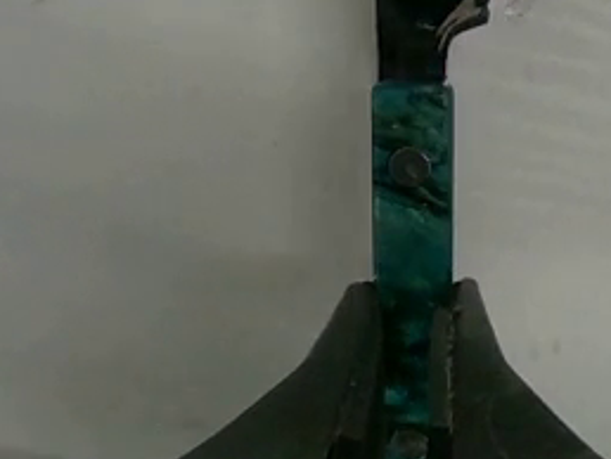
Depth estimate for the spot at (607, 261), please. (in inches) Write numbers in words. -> seven inches
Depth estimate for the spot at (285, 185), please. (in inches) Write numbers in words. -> seven inches
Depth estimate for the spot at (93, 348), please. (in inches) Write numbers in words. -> eight inches
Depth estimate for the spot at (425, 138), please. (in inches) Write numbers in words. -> five inches
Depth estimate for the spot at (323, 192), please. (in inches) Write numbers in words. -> seven inches
